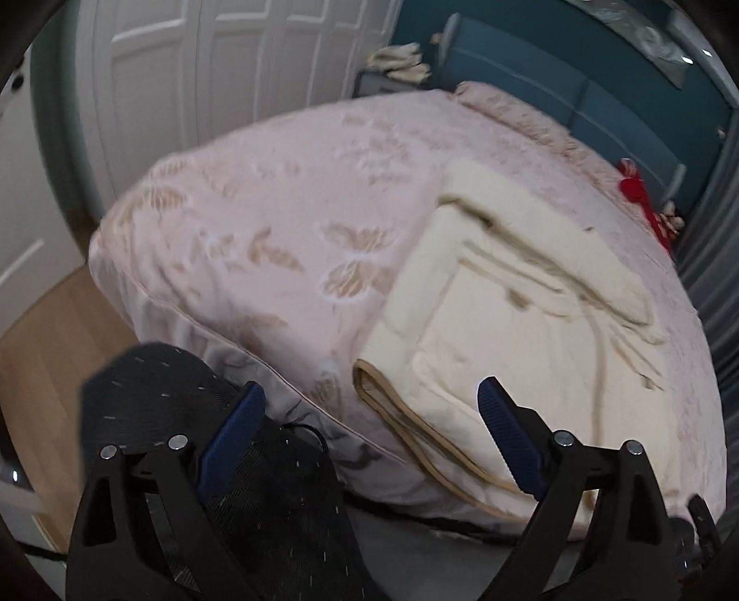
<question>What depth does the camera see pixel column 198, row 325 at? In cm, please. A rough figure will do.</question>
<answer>22 centimetres</answer>
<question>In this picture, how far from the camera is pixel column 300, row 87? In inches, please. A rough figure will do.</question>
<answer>46 inches</answer>
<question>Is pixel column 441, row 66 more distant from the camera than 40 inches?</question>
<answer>yep</answer>
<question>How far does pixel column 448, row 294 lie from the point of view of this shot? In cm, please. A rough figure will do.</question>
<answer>25 centimetres</answer>
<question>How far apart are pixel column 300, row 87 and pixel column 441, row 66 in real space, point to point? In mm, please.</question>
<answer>927 millimetres</answer>
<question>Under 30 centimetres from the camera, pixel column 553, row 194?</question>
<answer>nope</answer>
